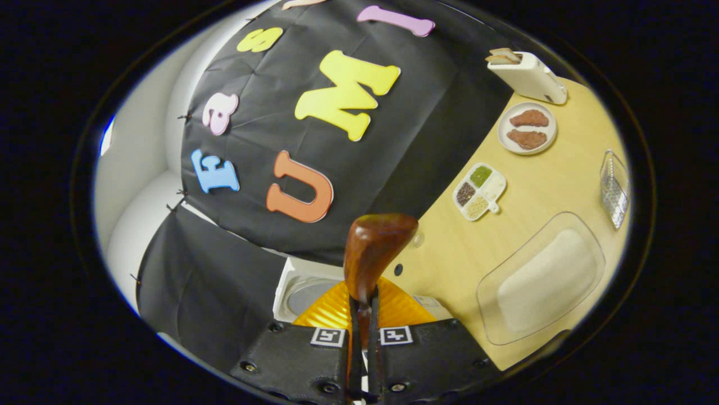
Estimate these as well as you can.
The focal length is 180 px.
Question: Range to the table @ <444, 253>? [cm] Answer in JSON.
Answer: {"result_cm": 50.5}

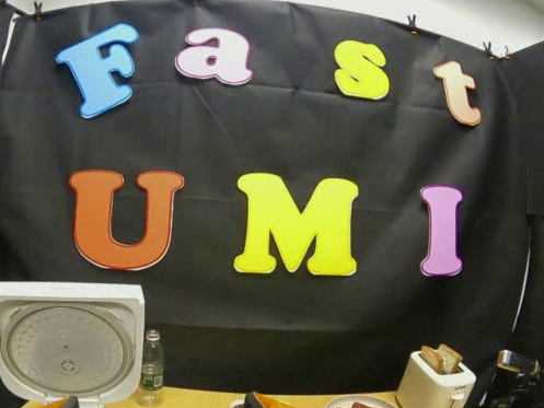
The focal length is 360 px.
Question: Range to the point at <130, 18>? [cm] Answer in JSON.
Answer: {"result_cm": 88.8}

